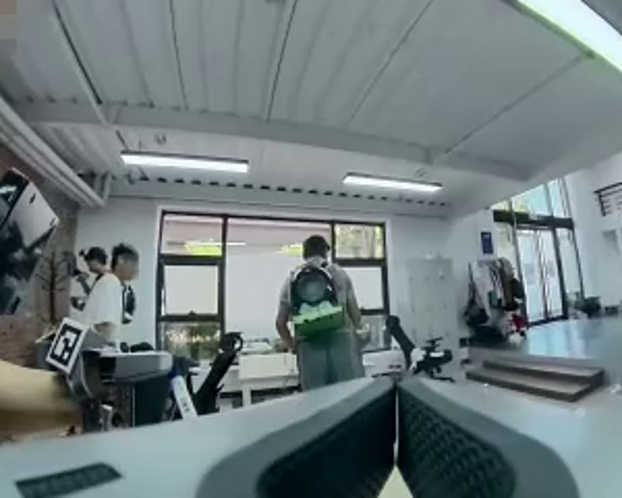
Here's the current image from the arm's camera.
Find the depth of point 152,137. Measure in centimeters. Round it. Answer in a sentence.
Point 152,137 is at a depth of 317 centimeters.

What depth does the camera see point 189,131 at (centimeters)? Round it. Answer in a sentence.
Point 189,131 appears at a camera distance of 267 centimeters.

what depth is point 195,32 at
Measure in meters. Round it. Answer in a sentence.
In camera coordinates, point 195,32 has a depth of 1.79 meters.

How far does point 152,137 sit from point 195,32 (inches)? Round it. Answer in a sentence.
The straight-line distance between point 195,32 and point 152,137 is 65 inches.

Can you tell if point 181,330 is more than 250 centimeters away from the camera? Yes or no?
Yes.

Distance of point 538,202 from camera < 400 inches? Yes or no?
Yes.

